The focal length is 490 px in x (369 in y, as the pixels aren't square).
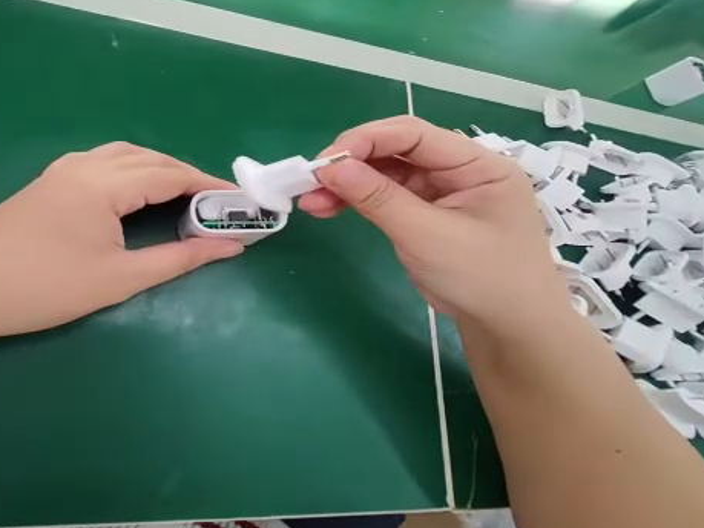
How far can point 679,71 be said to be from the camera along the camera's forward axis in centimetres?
51.2

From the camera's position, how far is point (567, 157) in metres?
0.396

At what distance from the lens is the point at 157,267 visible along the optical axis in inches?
8.37

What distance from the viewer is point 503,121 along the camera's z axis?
16.74 inches

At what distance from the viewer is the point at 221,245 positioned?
0.239 metres

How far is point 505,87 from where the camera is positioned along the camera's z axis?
421 mm
